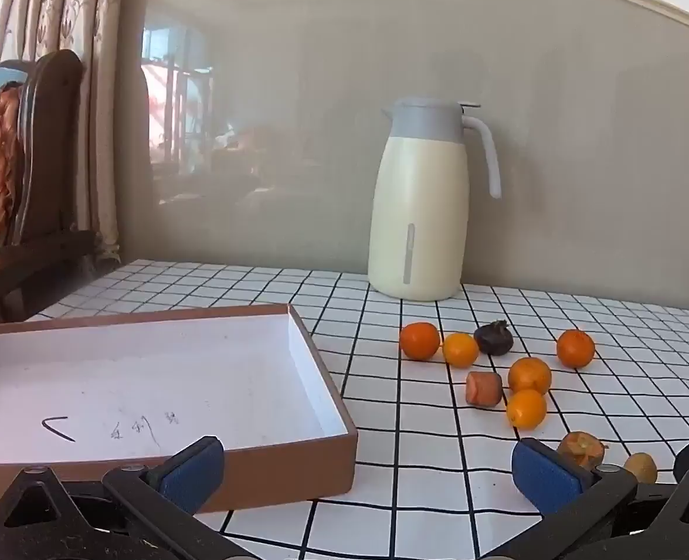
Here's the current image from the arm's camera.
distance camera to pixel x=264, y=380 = 37.1 centimeters.
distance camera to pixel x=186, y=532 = 6.4 centimeters.
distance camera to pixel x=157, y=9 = 65.7 centimeters.
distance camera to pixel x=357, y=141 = 68.4 centimeters.
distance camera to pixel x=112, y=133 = 71.1 centimeters.
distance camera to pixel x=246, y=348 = 41.9 centimeters.
